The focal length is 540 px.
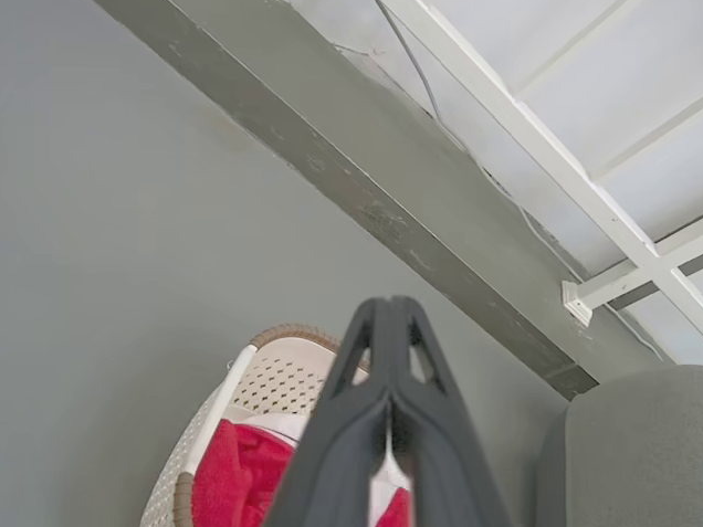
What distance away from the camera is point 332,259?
2.465 feet

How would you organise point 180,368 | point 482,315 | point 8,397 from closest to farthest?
point 8,397 → point 180,368 → point 482,315

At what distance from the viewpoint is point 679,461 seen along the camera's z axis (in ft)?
1.83

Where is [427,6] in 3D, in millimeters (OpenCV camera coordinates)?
(104, -357, 752)

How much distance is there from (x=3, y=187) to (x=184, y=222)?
0.18m

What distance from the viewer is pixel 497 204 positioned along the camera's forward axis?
3.374 ft

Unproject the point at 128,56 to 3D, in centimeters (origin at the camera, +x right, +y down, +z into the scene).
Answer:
(-28.7, -26.7, 70.6)

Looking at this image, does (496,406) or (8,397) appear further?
(496,406)

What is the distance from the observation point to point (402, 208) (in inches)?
31.46

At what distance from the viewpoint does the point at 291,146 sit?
778mm

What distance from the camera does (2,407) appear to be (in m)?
0.42

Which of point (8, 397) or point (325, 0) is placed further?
point (325, 0)

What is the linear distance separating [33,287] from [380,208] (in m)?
0.47

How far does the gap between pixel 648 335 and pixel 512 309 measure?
0.53 m

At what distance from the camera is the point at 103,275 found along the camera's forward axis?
20.82 inches

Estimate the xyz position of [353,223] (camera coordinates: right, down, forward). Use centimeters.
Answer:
(0.2, -6.1, 82.8)

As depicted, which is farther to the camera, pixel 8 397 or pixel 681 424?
pixel 681 424

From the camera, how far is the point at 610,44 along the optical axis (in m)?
0.93

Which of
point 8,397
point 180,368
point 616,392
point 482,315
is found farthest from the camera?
point 482,315

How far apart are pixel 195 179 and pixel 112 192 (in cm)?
11.1

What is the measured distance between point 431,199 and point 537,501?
470 millimetres

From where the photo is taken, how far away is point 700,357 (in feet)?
3.93

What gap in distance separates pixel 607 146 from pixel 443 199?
0.38 metres
